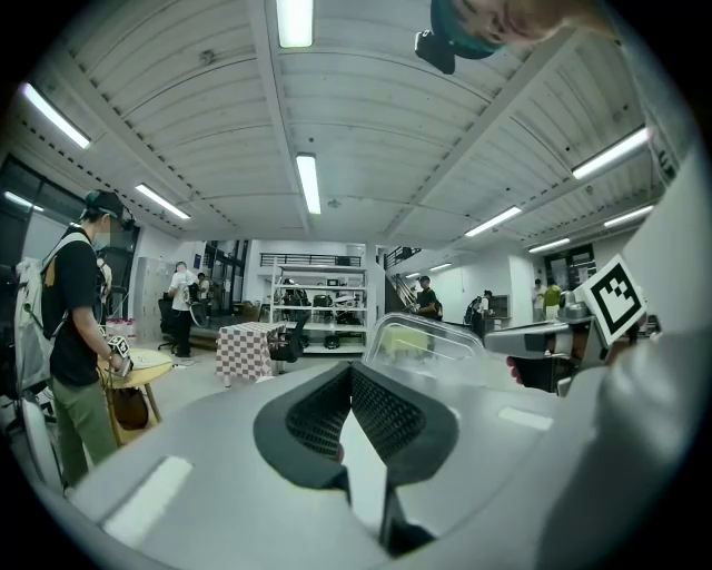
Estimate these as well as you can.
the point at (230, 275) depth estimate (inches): 223.1
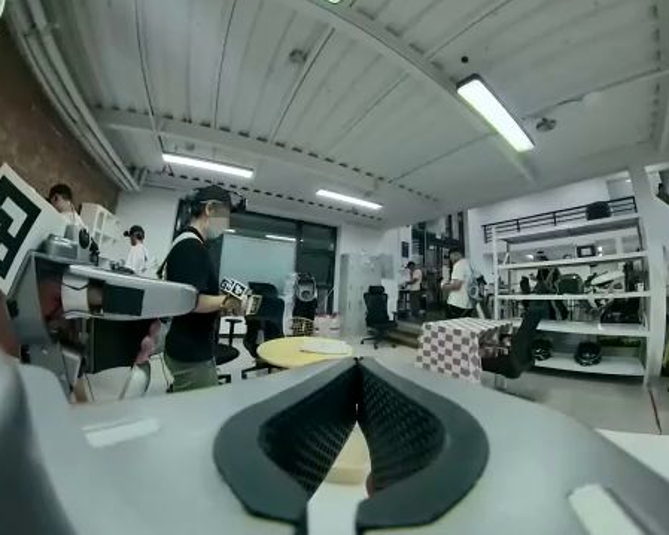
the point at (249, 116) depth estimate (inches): 92.0
